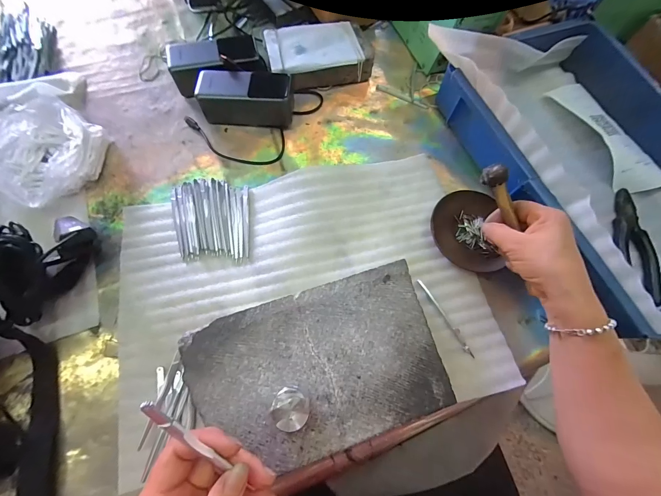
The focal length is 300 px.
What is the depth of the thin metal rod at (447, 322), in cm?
37.3
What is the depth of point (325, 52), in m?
0.466
